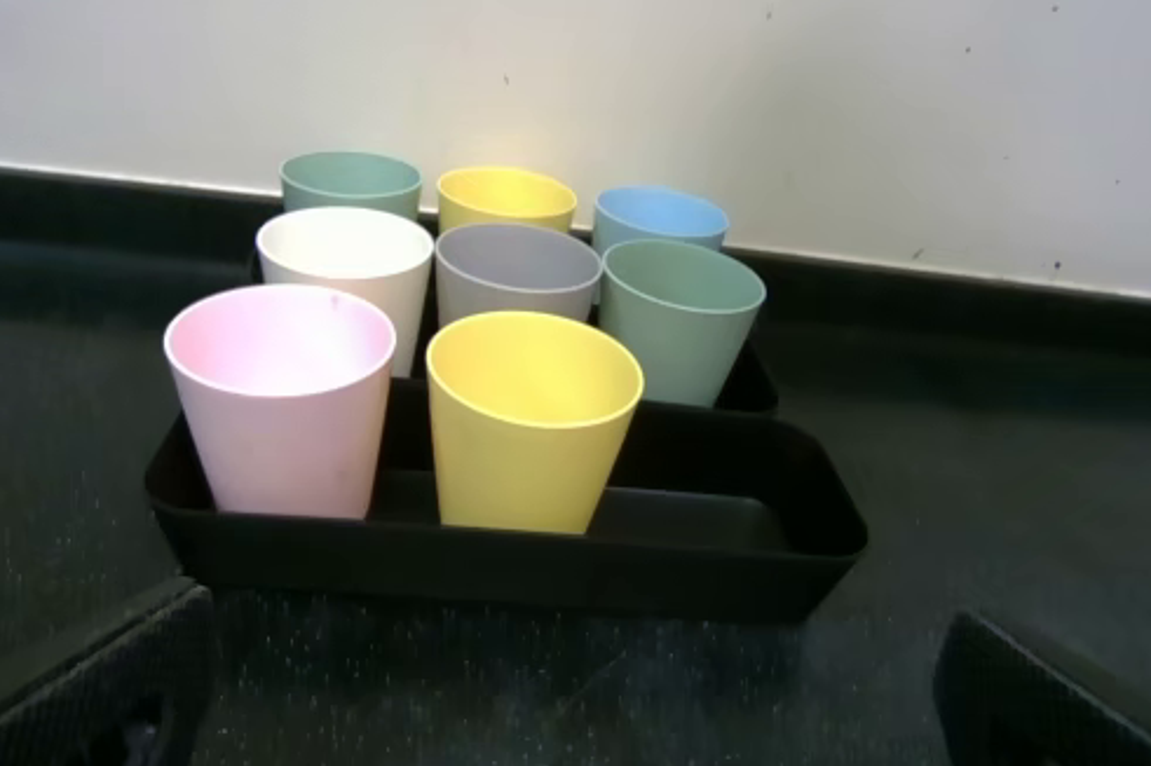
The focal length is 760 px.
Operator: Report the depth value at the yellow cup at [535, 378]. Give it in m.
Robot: About 0.307 m.
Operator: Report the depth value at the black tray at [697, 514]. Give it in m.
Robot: About 0.350 m.
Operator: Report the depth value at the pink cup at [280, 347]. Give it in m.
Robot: About 0.291 m.
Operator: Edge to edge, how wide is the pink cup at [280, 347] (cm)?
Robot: About 6.5 cm.
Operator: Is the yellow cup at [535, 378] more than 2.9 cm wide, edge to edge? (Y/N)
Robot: Y.
